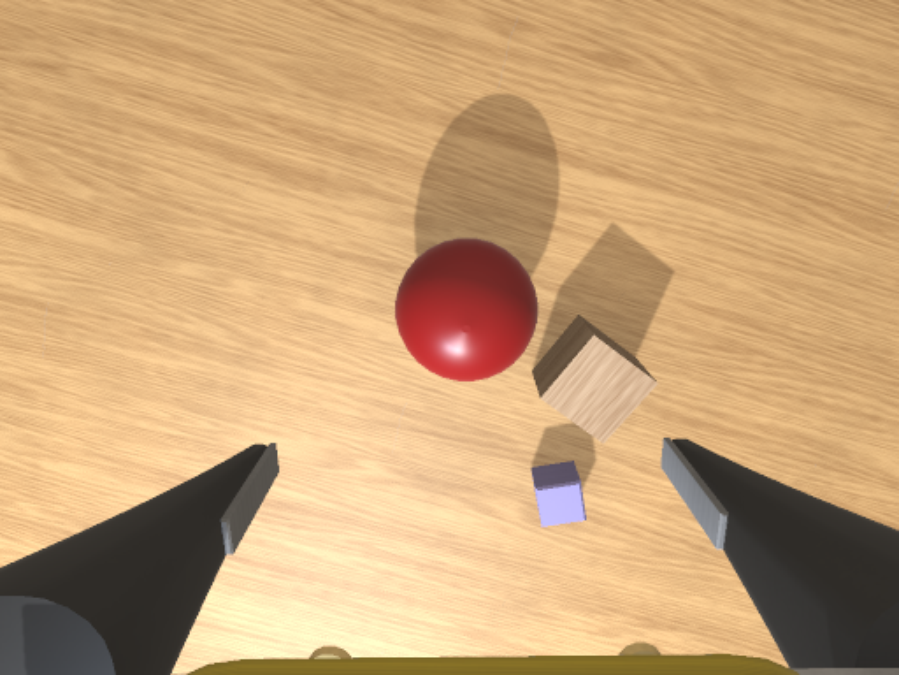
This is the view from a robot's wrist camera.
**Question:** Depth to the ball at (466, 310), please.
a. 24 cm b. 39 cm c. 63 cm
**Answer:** a

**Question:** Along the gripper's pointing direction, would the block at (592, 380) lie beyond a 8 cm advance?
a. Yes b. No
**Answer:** a

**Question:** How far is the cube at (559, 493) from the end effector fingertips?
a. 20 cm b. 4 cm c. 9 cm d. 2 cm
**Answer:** a

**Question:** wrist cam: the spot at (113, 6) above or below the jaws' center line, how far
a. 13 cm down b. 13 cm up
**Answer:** b

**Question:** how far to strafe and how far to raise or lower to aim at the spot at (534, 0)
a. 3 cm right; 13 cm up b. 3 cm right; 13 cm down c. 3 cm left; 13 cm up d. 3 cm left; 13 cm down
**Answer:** a

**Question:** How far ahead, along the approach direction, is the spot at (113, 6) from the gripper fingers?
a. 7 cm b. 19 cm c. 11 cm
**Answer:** b

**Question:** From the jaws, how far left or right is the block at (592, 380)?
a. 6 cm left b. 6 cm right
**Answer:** b

